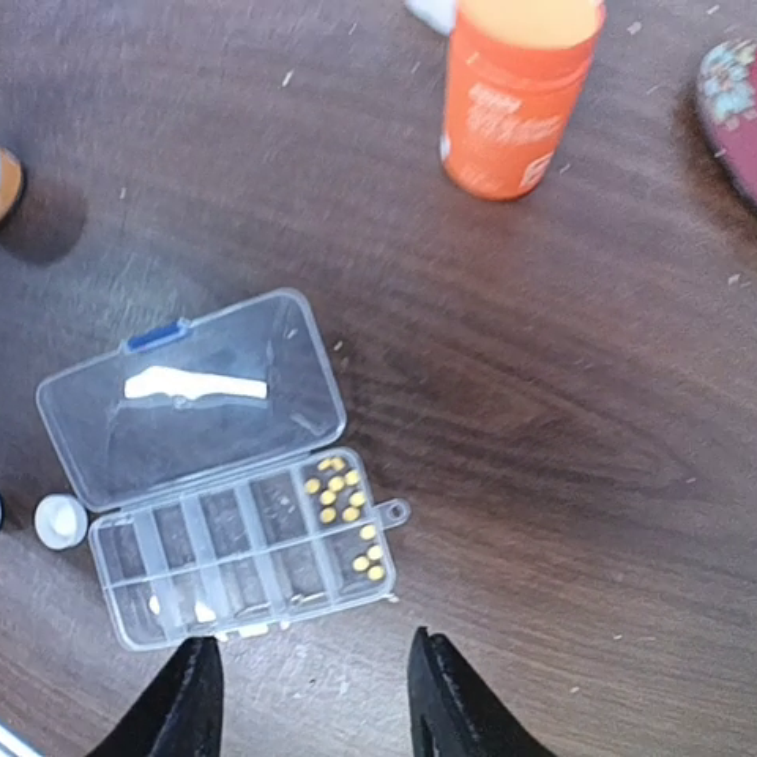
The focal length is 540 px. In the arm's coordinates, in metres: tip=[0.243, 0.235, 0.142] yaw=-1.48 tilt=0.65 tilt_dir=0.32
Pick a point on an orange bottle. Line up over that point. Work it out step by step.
Orange bottle: pixel (521, 54)
Spot straight below the gripper: (364, 571)
Gap right in the picture ≈ 0.068 m
Gap up in the picture ≈ 0.165 m
Picture right, in the arm's axes = (cos(yaw), sin(yaw)) = (cos(-1.48), sin(-1.48)) = (0.091, -0.996)
Picture up, in the arm's axes = (-sin(yaw), cos(yaw)) = (0.996, 0.091)
Move = gap right × picture right + gap up × picture up = 0.068 × (0.091, -0.996) + 0.165 × (0.996, 0.091) = (0.171, -0.053) m
Goal = tip + move = (0.243, 0.235) + (0.171, -0.053) = (0.414, 0.182) m
Distance to move = √(0.171² + (-0.053)²) = 0.179 m
Lined up already (within 0.02 m)? 0.179 ≥ 0.02, so no
